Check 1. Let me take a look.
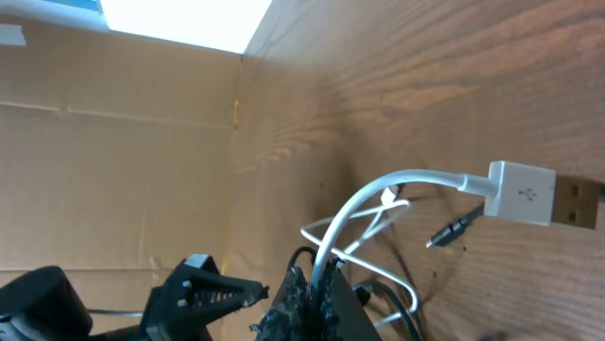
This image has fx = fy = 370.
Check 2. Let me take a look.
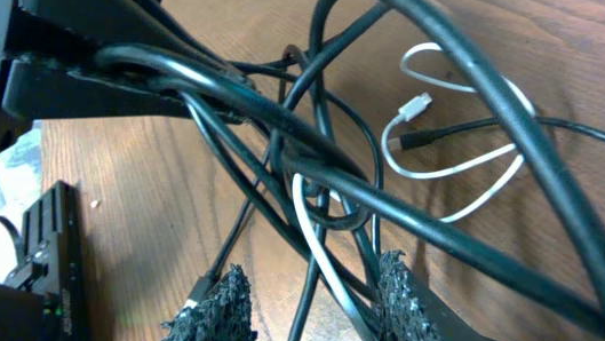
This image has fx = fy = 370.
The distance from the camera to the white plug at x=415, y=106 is twenty-five centimetres.
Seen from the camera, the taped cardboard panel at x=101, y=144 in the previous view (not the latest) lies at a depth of ninety-one centimetres.
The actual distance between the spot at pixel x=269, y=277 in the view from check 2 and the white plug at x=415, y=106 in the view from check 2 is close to fifteen centimetres.
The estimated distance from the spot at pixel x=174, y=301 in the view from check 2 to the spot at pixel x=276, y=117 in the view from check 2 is twenty-three centimetres.
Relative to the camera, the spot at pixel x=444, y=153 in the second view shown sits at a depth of twenty-three centimetres.
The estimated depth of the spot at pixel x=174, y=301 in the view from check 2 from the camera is twenty-seven centimetres.
